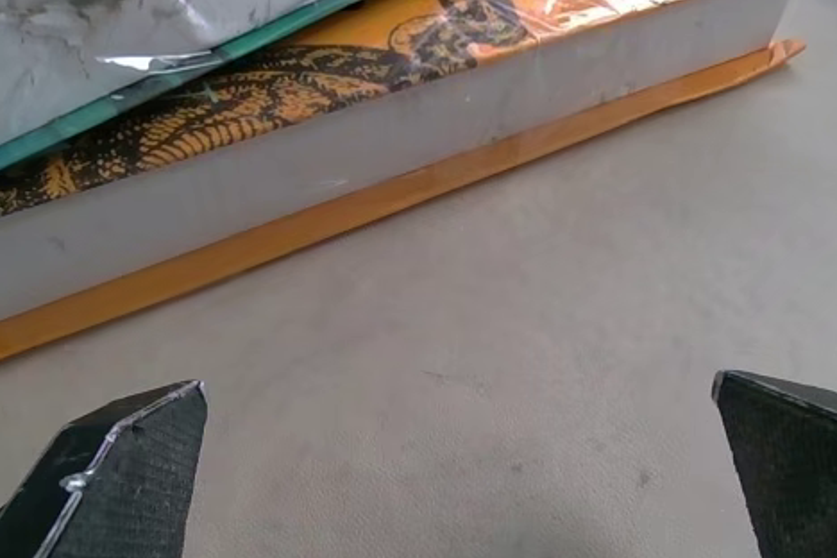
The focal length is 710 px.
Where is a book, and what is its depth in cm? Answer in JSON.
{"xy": [621, 9], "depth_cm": 14.4}
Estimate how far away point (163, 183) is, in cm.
11.8
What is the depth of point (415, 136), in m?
0.14
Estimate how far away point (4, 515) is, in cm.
6.5
